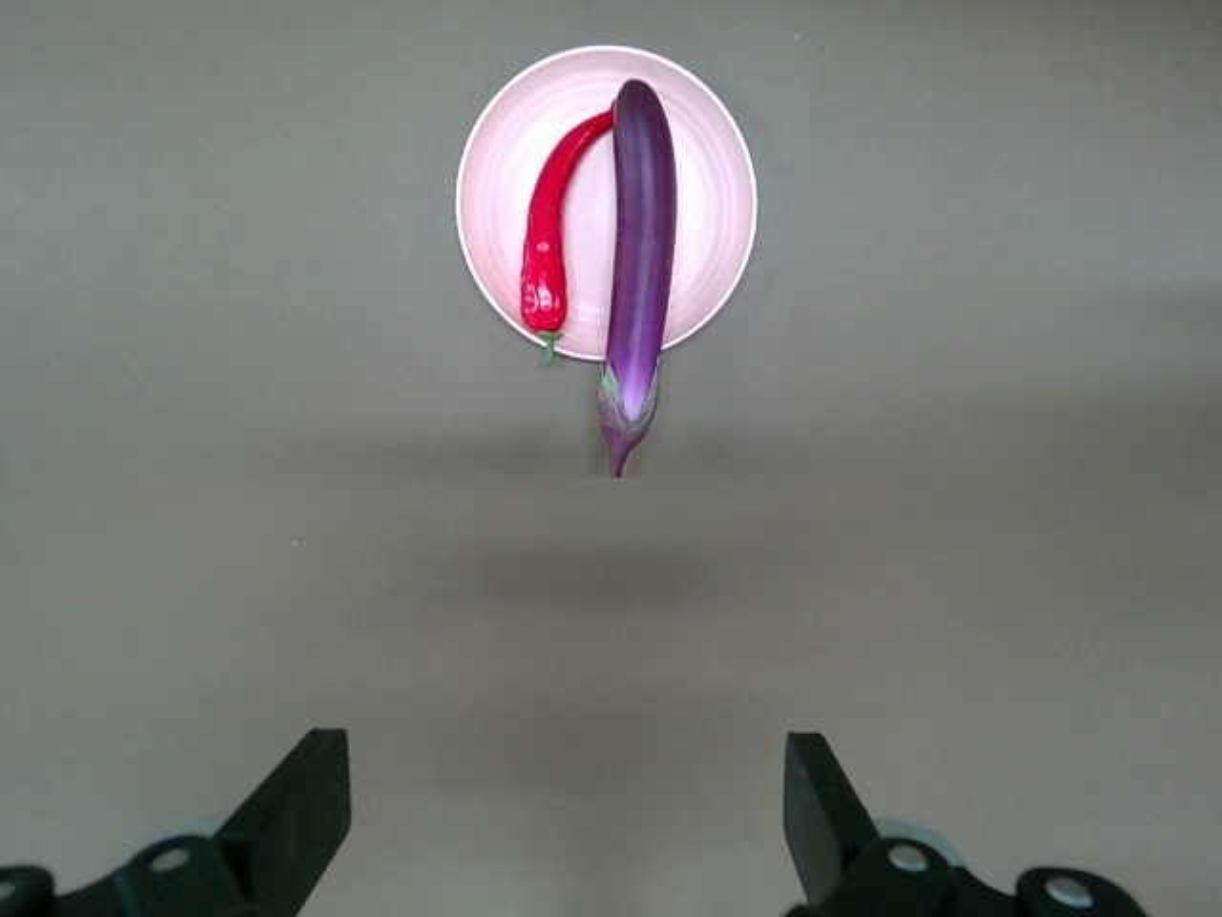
- true length of the eggplant: 23 centimeters
- width (the eggplant): 4 centimeters
- the eggplant depth: 44 centimeters
- distance between the red chili pepper @ x=545, y=287 and the eggplant @ x=646, y=186: 9 centimeters
- the pink plate z-depth: 48 centimeters
